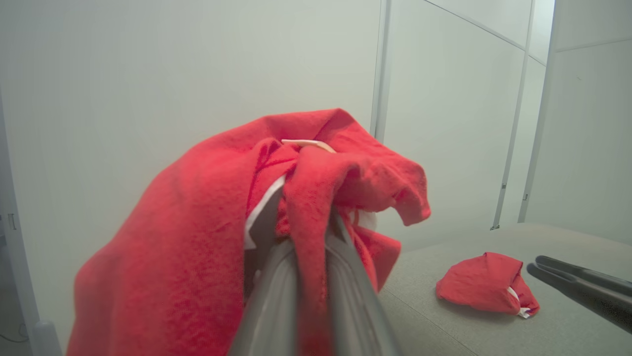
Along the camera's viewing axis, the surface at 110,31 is 46.6 cm out.
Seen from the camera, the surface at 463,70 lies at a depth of 104.7 cm.
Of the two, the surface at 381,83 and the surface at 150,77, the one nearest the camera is the surface at 150,77.
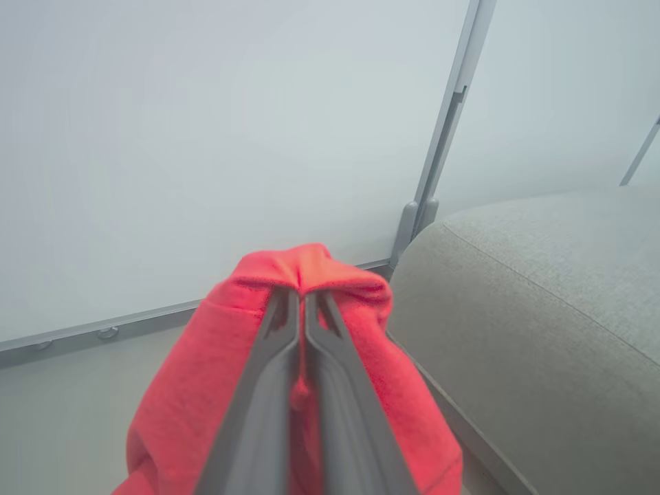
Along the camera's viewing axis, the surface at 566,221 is 49.9 cm out.
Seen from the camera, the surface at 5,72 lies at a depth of 33.4 cm.
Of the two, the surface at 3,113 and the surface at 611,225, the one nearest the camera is the surface at 3,113.
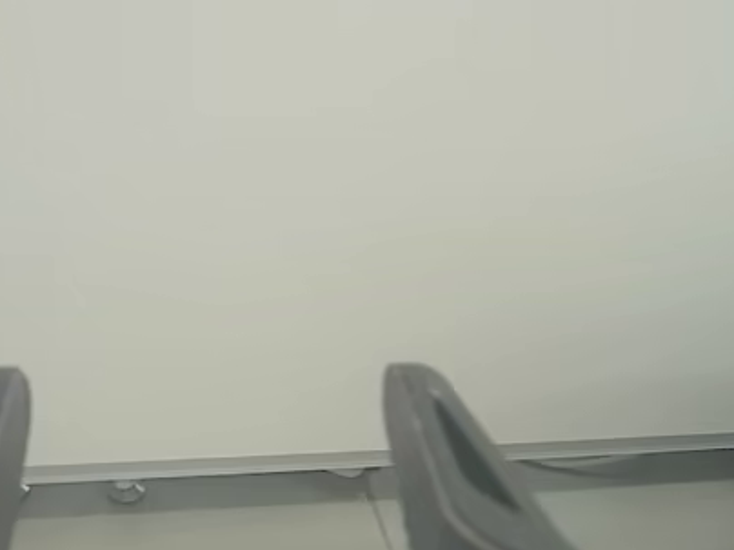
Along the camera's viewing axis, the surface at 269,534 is 83.7 cm out.
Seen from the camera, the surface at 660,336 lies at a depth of 89.5 cm.
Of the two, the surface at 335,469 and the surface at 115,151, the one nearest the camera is the surface at 115,151.
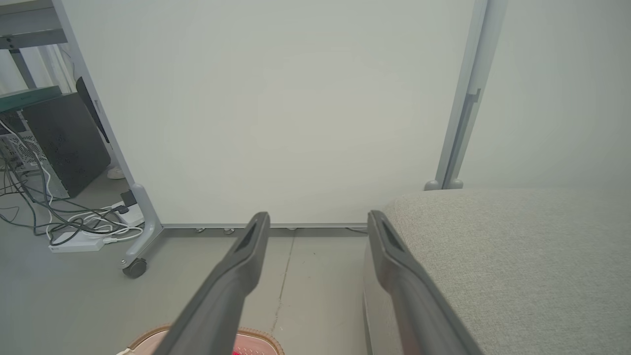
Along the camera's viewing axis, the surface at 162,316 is 61.1 cm out.
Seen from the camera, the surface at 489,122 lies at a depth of 63.6 cm.
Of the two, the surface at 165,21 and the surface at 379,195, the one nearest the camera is the surface at 165,21.
